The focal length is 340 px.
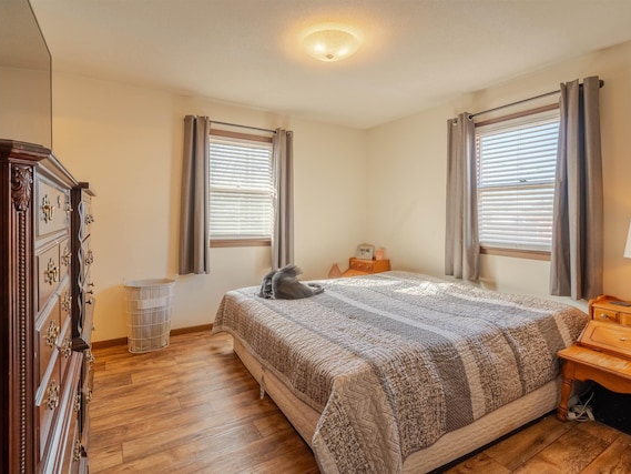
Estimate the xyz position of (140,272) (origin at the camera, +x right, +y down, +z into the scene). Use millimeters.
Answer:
(-1742, 352, 3315)

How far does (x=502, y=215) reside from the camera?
10.5ft

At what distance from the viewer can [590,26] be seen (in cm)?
222

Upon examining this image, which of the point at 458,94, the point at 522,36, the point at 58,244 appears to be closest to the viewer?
the point at 58,244

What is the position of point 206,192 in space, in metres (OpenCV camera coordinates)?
(-1.14, -0.46, 3.49)

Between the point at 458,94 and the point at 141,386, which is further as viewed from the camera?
the point at 458,94

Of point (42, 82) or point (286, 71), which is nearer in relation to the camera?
point (42, 82)

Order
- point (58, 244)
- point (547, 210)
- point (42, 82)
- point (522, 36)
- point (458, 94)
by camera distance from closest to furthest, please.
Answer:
1. point (58, 244)
2. point (42, 82)
3. point (522, 36)
4. point (547, 210)
5. point (458, 94)

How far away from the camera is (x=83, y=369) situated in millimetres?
1484

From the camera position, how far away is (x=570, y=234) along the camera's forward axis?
2584 millimetres

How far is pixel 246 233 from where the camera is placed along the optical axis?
12.9 feet

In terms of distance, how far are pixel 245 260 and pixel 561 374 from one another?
9.91 feet

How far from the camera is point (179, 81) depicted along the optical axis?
3096 mm

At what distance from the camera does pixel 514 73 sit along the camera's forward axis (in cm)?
294

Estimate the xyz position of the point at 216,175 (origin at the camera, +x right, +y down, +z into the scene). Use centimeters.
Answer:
(-110, -68, 372)

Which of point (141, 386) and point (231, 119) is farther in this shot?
point (231, 119)

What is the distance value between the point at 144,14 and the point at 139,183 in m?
1.62

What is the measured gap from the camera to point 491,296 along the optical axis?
2.71 m

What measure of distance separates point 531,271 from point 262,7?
296cm

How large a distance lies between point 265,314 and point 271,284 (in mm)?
442

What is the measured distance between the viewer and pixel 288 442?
1.87 m

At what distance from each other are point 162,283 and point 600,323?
3.55 meters

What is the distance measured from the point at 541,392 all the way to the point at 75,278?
257 centimetres
